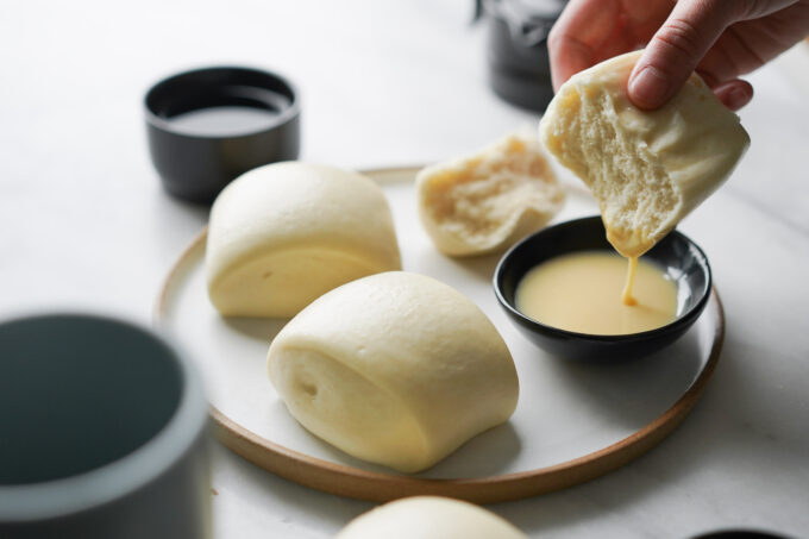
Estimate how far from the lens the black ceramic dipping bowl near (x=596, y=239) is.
52.9 cm.
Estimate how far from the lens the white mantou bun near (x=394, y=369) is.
42.4 cm.
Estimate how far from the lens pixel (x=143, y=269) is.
55.3 cm.
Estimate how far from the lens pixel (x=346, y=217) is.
50.2 cm.
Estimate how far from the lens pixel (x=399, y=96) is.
69.9 cm.
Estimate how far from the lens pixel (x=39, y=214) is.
59.2 cm.
